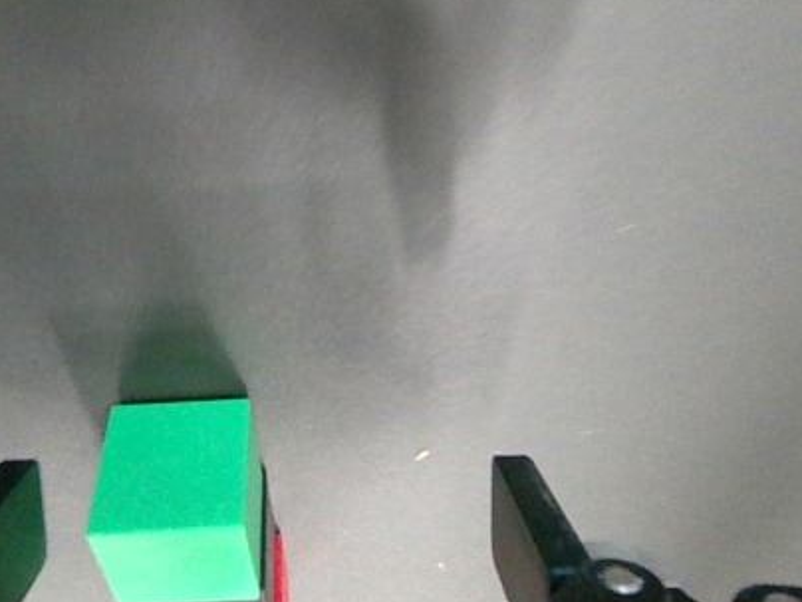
- end effector tip to the green cube at (173, 497) distance: 2.1 centimeters
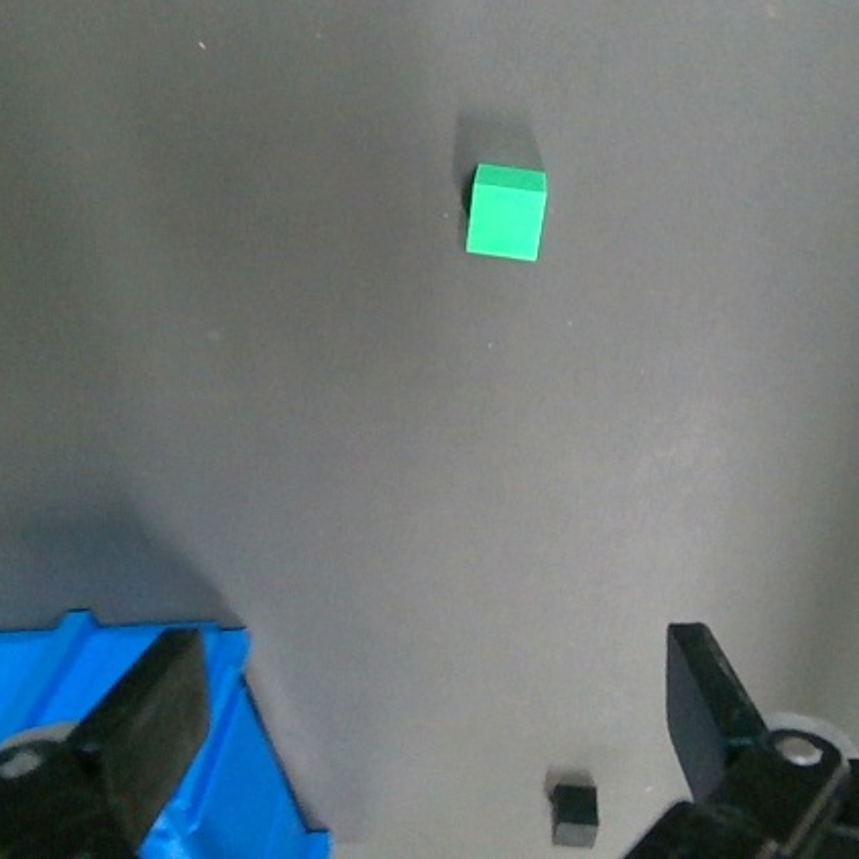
- end effector tip to the green cube at (507, 210) distance: 26.2 centimeters
